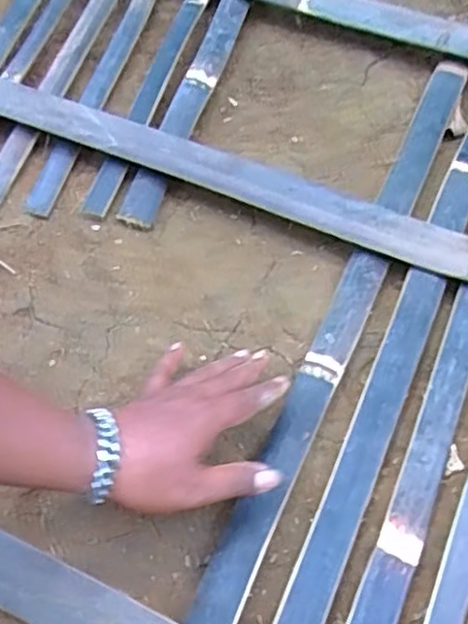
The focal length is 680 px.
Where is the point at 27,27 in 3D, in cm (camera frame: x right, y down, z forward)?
(-23.9, -32.2, 79.4)

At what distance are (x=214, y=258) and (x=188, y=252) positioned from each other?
24 millimetres

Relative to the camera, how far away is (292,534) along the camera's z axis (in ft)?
1.63

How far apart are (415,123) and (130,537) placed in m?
0.51

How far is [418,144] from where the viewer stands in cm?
71.6

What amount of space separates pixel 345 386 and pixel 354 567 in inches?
5.81

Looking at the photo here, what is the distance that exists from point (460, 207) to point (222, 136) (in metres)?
0.25

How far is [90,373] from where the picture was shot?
56.0 cm

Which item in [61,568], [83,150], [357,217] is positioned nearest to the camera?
[61,568]

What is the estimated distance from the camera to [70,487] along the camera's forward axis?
16.06 inches

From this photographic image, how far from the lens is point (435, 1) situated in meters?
0.87

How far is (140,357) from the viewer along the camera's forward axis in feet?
1.87

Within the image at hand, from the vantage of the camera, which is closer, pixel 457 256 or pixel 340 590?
pixel 340 590

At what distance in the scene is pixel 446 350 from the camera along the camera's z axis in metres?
0.57

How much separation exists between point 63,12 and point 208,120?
237mm

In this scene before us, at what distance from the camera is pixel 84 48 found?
779 millimetres

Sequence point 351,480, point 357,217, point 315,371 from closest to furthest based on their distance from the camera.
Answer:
point 351,480 → point 315,371 → point 357,217

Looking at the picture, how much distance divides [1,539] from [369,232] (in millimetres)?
400

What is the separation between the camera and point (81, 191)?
2.239 feet

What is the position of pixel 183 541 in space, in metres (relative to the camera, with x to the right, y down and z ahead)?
(-0.039, 0.173, 0.491)

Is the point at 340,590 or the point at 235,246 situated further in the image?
the point at 235,246

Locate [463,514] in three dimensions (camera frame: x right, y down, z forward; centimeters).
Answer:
(16.4, 14.8, 49.1)

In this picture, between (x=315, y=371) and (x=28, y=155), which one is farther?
(x=28, y=155)
